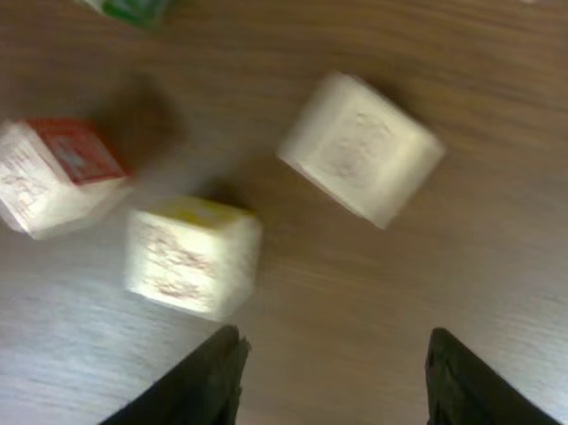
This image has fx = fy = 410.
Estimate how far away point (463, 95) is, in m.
0.139
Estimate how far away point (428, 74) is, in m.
0.141
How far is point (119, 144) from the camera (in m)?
0.171
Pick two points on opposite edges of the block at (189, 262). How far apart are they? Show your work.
Real size ≈ 4.1 cm
Edge pixels: (181, 308), (202, 200)
Size in pixels = √((202 - 181)² + (308 - 200)²) = 110 px
